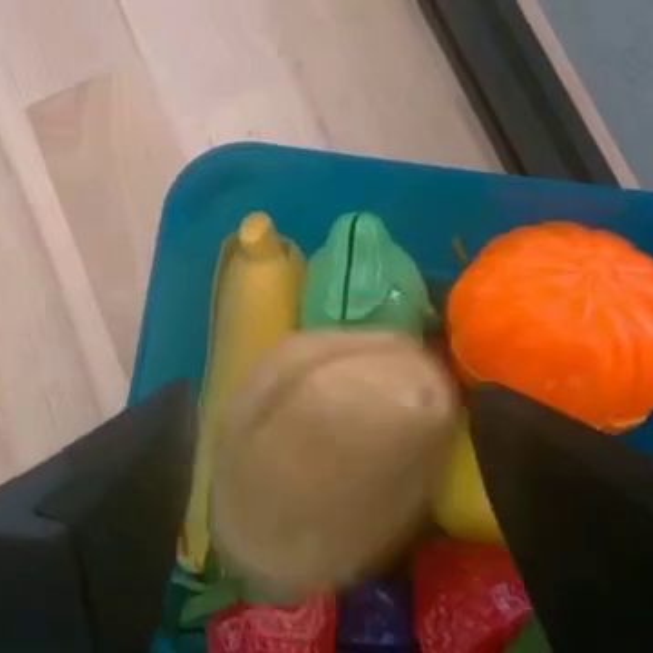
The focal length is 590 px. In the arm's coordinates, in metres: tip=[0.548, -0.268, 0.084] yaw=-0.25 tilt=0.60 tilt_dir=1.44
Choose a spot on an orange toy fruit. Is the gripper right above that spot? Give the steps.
Orange toy fruit: pixel (565, 307)
Where the gripper would land: (331, 424)
Offset right in the picture: about 0.049 m
Offset up in the picture: about 0.025 m
Picture right, in the arm's axes = (cos(yaw), sin(yaw)) = (cos(-0.25), sin(-0.25)) = (0.969, -0.247)
Picture up, in the arm's axes = (-sin(yaw), cos(yaw)) = (0.247, 0.969)
Move = offset right * picture right + offset up * picture up = 0.049 * (0.969, -0.247) + 0.025 * (0.247, 0.969) = (0.054, 0.012) m
Target = tip + move = (0.548, -0.268) + (0.054, 0.012) = (0.602, -0.256) m
Distance to move = sqrt(0.054^2 + 0.012^2) = 0.055 m
Lined up (within 0.02 m)? 0.055 >= 0.02, so no
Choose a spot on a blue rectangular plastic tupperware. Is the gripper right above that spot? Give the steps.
Blue rectangular plastic tupperware: pixel (436, 205)
Where the gripper would land: (331, 424)
Offset right in the picture: about 0.025 m
Offset up in the picture: about 0.051 m
Picture right, in the arm's axes = (cos(yaw), sin(yaw)) = (cos(-0.25), sin(-0.25)) = (0.969, -0.247)
Picture up, in the arm's axes = (-sin(yaw), cos(yaw)) = (0.247, 0.969)
Move = offset right * picture right + offset up * picture up = 0.025 * (0.969, -0.247) + 0.051 * (0.247, 0.969) = (0.037, 0.043) m
Target = tip + move = (0.548, -0.268) + (0.037, 0.043) = (0.585, -0.225) m
Distance to move = sqrt(0.037^2 + 0.043^2) = 0.057 m
Lined up (within 0.02 m)? 0.057 >= 0.02, so no
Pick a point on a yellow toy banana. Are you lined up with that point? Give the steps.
Yellow toy banana: pixel (263, 263)
Where the gripper would land: (331, 424)
Offset right in the picture: about -0.016 m
Offset up in the picture: about 0.041 m
Picture right, in the arm's axes = (cos(yaw), sin(yaw)) = (cos(-0.25), sin(-0.25)) = (0.969, -0.247)
Picture up, in the arm's axes = (-sin(yaw), cos(yaw)) = (0.247, 0.969)
Move = offset right * picture right + offset up * picture up = -0.016 * (0.969, -0.247) + 0.041 * (0.247, 0.969) = (-0.005, 0.044) m
Target = tip + move = (0.548, -0.268) + (-0.005, 0.044) = (0.543, -0.224) m
Distance to move = sqrt((-0.005)^2 + 0.044^2) = 0.044 m
Lined up (within 0.02 m)? 0.044 >= 0.02, so no
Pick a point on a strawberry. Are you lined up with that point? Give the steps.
Strawberry: pixel (251, 619)
Where the gripper would land: (331, 424)
Offset right in the picture: about -0.018 m
Offset up in the picture: about -0.041 m
Picture right, in the arm's axes = (cos(yaw), sin(yaw)) = (cos(-0.25), sin(-0.25)) = (0.969, -0.247)
Picture up, in the arm's axes = (-sin(yaw), cos(yaw)) = (0.247, 0.969)
Move = offset right * picture right + offset up * picture up = -0.018 * (0.969, -0.247) + (-0.041) * (0.247, 0.969) = (-0.028, -0.035) m
Target = tip + move = (0.548, -0.268) + (-0.028, -0.035) = (0.520, -0.303) m
Distance to move = sqrt((-0.028)^2 + (-0.035)^2) = 0.045 m
Lined up (within 0.02 m)? 0.045 >= 0.02, so no
